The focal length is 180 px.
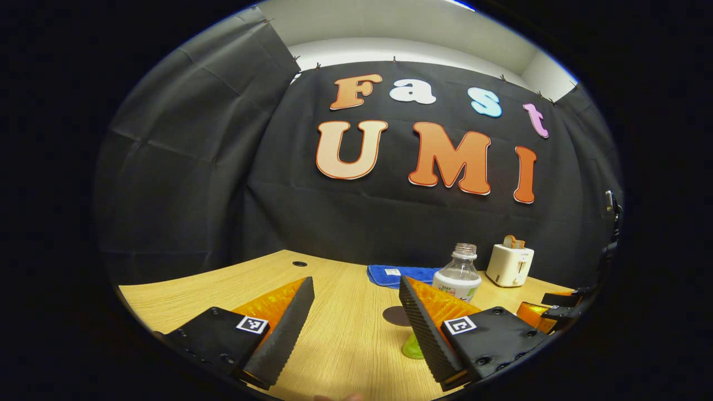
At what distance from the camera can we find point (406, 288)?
0.398 feet

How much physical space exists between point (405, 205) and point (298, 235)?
47.3cm

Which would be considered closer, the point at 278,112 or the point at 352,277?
the point at 352,277

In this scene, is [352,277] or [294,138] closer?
[352,277]

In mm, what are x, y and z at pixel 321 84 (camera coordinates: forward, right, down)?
(803, -214, -788)

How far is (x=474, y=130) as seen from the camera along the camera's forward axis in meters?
0.630

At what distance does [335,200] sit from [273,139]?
1.589 feet

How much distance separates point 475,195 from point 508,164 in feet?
0.879

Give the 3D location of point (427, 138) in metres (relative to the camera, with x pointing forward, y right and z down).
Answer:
(0.671, 0.296, -0.318)

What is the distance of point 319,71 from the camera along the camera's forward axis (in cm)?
81.4

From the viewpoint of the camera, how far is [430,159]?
26.12 inches

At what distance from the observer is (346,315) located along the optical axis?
1.045ft

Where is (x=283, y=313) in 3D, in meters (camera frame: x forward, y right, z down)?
(0.079, -0.044, 0.072)

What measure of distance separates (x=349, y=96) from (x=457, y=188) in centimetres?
75.1

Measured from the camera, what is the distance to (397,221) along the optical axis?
680 millimetres

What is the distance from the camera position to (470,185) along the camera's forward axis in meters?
0.631

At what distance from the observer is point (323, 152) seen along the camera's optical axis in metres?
0.745

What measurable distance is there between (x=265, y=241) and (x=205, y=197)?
0.366 metres

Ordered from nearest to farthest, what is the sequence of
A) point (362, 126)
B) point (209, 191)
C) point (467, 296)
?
point (467, 296), point (209, 191), point (362, 126)

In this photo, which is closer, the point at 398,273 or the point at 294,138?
the point at 398,273

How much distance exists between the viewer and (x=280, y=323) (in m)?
0.067

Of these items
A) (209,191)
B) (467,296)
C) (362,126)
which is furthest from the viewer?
(362,126)

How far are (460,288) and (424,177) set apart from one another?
22.29 inches
